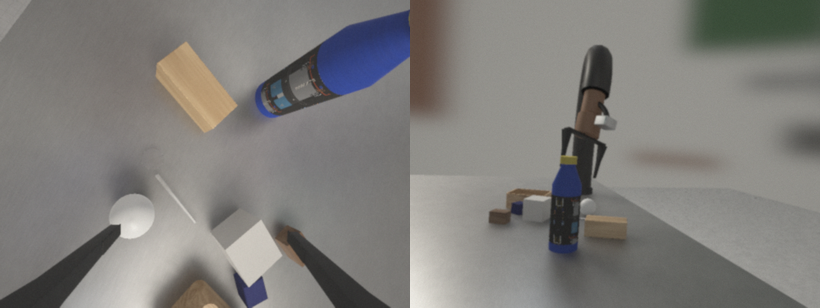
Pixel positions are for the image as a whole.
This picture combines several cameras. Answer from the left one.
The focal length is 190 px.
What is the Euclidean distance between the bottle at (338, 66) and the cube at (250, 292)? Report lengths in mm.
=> approx 248 mm
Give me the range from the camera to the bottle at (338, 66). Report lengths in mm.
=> About 148 mm from the camera.
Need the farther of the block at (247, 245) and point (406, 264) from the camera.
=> Point (406, 264) is deeper.
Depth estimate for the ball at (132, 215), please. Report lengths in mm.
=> 172 mm, roughly.
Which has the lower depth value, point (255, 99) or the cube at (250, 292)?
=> I'd say the cube at (250, 292).
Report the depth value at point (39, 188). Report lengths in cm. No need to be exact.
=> It's about 19 cm away.
